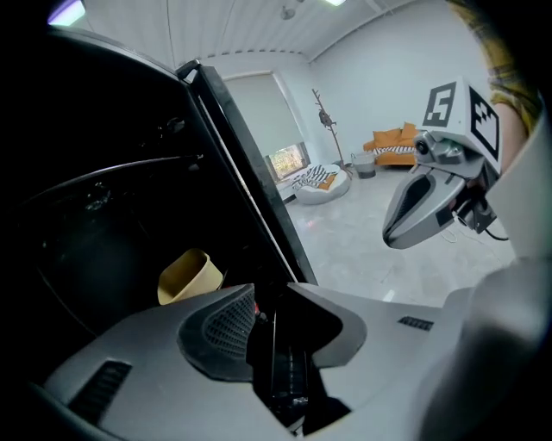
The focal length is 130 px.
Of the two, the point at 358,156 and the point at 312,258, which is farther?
the point at 358,156

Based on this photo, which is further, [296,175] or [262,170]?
[296,175]

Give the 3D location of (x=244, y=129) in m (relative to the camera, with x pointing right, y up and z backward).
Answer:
(-0.059, 0.165, -0.206)

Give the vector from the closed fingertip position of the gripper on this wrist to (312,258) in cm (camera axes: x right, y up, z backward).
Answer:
(29.9, -27.8, -95.6)

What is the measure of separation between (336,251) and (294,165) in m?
2.10

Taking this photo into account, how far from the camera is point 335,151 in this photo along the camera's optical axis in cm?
224.7

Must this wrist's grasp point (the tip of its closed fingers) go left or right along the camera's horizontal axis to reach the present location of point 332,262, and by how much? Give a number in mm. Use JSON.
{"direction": "right", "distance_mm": 429}

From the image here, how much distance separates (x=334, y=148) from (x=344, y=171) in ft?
2.21

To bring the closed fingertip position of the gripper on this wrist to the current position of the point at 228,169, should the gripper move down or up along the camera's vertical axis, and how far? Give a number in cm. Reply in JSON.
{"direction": "up", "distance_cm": 14.2}

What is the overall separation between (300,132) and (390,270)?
9.241 feet

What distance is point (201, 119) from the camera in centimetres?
16.5

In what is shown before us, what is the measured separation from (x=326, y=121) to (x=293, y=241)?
8.215 ft

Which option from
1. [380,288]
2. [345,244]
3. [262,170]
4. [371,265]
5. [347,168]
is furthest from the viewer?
[347,168]

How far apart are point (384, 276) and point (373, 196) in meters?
1.13

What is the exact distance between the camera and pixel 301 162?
2.65m

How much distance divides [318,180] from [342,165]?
0.89 metres

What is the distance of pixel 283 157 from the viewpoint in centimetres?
242.6

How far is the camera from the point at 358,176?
6.917 feet

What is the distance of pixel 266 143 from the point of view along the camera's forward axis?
214.8 centimetres

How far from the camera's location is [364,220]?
1156mm

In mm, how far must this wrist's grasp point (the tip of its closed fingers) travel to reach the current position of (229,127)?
240

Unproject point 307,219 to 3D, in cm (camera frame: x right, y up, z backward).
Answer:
(39.1, 1.2, -162.7)

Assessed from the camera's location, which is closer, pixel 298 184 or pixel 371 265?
pixel 371 265

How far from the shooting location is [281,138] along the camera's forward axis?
88.65 inches

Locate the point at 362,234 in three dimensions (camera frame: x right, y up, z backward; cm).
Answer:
(76.2, -13.0, -103.0)

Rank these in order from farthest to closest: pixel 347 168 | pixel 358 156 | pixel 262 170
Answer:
pixel 347 168, pixel 358 156, pixel 262 170

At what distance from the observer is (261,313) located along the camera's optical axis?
297mm
